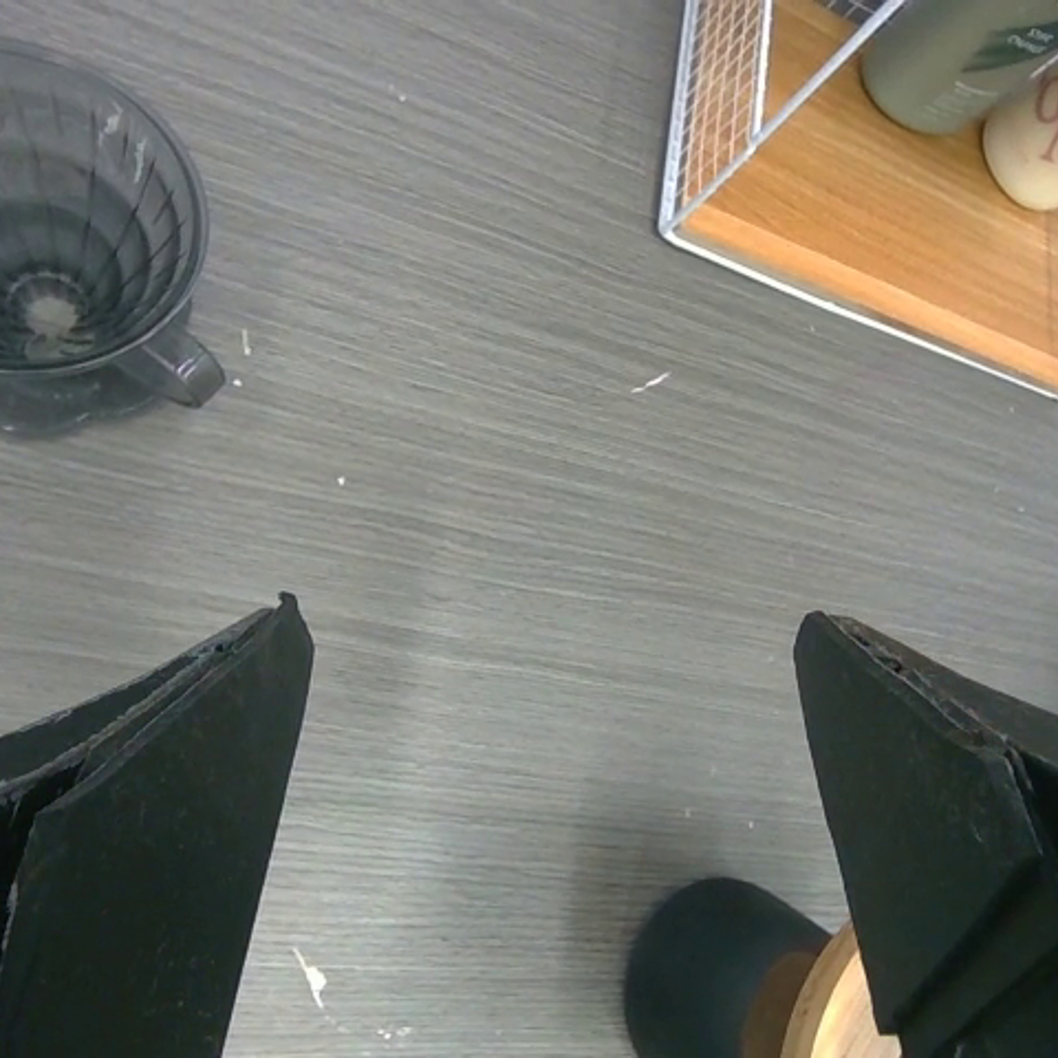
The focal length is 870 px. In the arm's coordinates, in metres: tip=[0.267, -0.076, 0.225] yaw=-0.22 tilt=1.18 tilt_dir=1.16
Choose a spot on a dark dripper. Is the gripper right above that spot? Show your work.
Dark dripper: pixel (741, 979)
Spot straight below the gripper: (339, 710)
Gap right in the image ≈ 0.139 m
Gap up in the image ≈ -0.097 m
Image right, in the arm's axes = (cos(yaw), sin(yaw)) = (cos(-0.22), sin(-0.22)) = (0.976, -0.218)
Image up, in the arm's axes = (-sin(yaw), cos(yaw)) = (0.218, 0.976)
Move = gap right * image right + gap up * image up = 0.139 * (0.976, -0.218) + (-0.097) * (0.218, 0.976) = (0.115, -0.125) m
New position = tip + move = (0.267, -0.076) + (0.115, -0.125) = (0.382, -0.201) m
Length of the move = sqrt(0.115^2 + (-0.125)^2) = 0.170 m
Lined up (within 0.02 m)? 0.170 >= 0.02, so no
